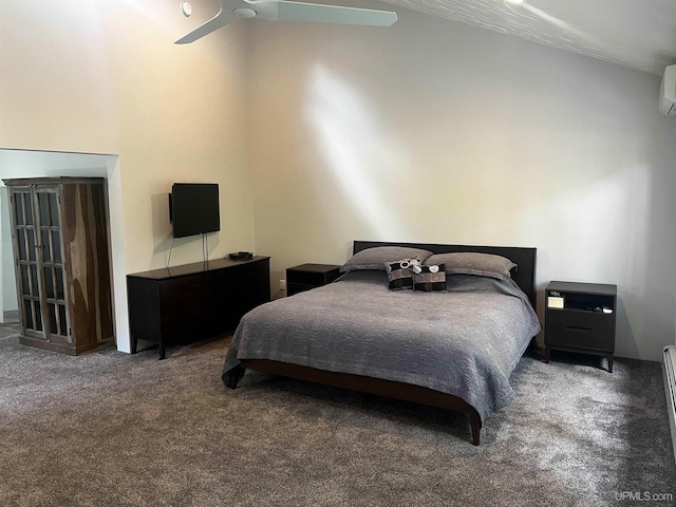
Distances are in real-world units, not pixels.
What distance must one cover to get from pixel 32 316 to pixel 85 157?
63.2 inches

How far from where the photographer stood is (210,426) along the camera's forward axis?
3.26 m

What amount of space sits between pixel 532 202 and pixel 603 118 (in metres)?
0.88

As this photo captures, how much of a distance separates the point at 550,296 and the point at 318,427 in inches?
88.4

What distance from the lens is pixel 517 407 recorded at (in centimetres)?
348

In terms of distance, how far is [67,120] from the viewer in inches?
165

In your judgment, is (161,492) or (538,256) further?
(538,256)

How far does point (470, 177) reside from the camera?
491 centimetres

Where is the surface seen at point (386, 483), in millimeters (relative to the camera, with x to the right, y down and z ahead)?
(242, 1157, 2604)

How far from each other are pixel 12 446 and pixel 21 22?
297cm

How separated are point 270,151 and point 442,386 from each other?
3.84m

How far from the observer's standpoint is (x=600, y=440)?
2.99 metres

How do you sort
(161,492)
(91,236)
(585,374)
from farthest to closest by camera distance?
1. (91,236)
2. (585,374)
3. (161,492)

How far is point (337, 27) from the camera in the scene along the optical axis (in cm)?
541

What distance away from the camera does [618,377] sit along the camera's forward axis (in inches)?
156

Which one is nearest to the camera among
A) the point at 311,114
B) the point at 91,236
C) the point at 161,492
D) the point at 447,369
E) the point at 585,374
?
the point at 161,492

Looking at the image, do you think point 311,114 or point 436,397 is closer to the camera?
point 436,397

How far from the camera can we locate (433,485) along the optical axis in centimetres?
258

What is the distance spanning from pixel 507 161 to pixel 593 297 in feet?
4.61

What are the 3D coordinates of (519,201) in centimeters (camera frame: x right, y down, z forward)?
(165, -48, 470)

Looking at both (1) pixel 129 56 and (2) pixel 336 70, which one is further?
(2) pixel 336 70

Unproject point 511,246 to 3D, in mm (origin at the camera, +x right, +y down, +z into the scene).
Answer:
(1602, -63, 4766)

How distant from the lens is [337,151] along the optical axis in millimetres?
5594
